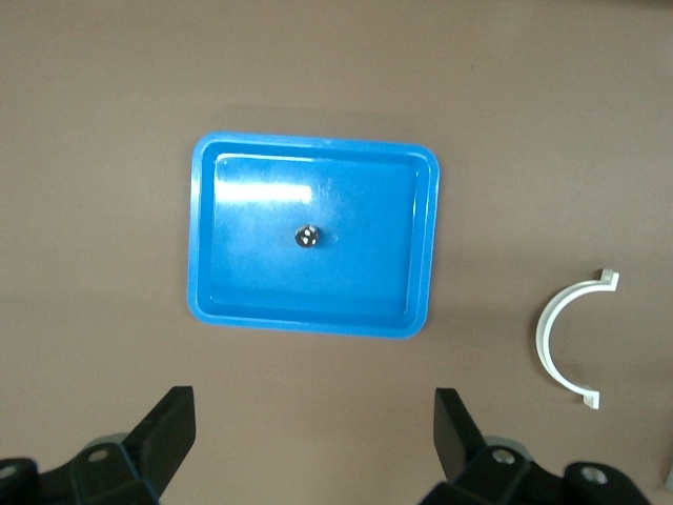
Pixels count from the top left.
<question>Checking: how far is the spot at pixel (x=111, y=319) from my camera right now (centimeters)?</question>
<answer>around 59.8 cm</answer>
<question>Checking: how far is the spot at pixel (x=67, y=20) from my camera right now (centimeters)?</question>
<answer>around 55.9 cm</answer>
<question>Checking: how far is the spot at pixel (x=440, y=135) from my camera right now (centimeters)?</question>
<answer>around 56.6 cm</answer>
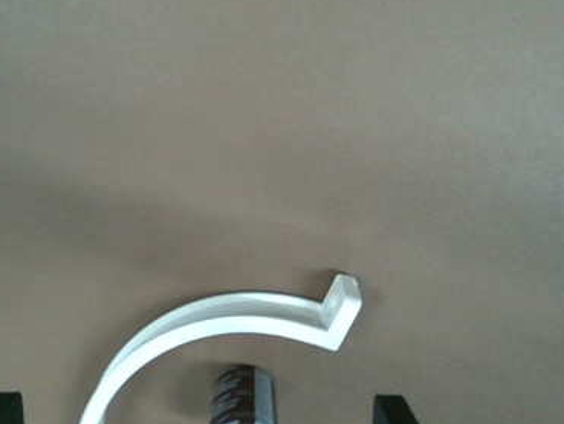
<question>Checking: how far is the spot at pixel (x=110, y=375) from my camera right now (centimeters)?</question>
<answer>around 24.7 cm</answer>
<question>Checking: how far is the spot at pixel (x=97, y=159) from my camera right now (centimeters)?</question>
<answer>around 24.7 cm</answer>
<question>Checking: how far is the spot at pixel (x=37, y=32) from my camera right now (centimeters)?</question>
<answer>around 23.4 cm</answer>
